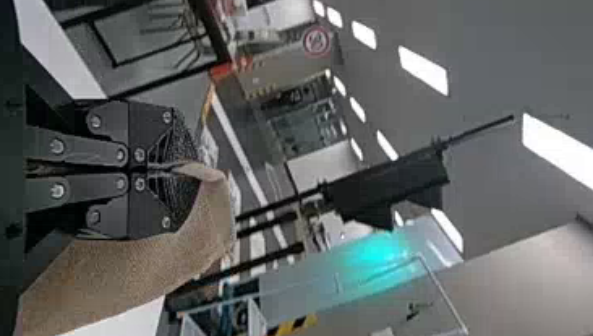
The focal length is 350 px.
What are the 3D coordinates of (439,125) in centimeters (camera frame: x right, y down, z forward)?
(179.9, -52.8, 429.2)

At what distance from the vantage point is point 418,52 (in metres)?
4.13

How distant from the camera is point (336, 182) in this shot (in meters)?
2.10

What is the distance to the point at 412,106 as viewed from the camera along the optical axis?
4941 millimetres

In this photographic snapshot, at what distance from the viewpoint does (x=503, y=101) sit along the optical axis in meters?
2.87

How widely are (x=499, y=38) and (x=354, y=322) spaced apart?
236.5cm

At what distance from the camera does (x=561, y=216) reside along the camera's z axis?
8.198ft

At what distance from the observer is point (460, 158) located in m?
3.96

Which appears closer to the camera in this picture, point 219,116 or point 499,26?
point 499,26

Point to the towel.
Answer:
[133, 273]

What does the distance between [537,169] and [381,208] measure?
58.31 inches

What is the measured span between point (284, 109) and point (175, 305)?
6695 millimetres

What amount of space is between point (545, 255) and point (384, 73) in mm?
4011

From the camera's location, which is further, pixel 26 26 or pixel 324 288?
pixel 324 288

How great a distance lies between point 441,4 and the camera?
10.699 ft

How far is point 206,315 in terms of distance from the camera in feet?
8.34

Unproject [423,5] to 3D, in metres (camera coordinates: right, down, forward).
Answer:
(1.345, -1.713, 3.614)

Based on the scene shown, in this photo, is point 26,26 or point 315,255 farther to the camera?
point 315,255
